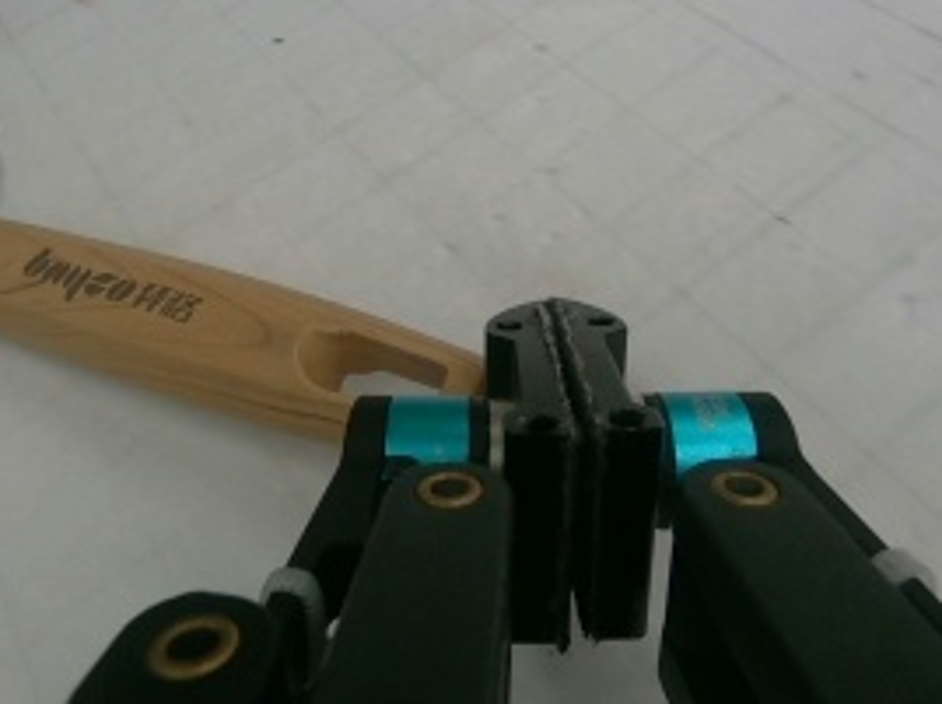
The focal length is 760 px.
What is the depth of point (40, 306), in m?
0.13
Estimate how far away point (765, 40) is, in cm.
15.9
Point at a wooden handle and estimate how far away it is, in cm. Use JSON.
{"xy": [229, 341], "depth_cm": 12.3}
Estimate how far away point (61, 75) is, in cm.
19.2
